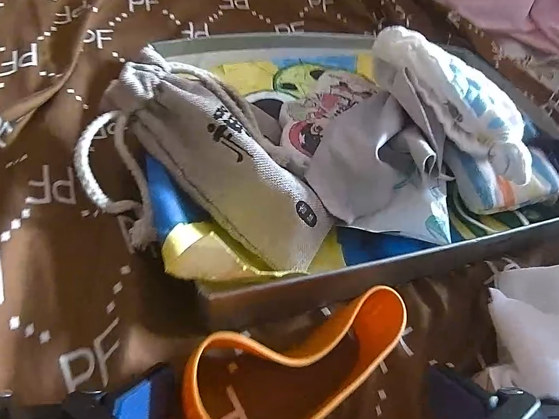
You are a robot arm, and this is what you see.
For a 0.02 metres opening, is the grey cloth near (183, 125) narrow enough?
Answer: No.
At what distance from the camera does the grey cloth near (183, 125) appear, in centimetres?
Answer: It's 18.3 centimetres away.
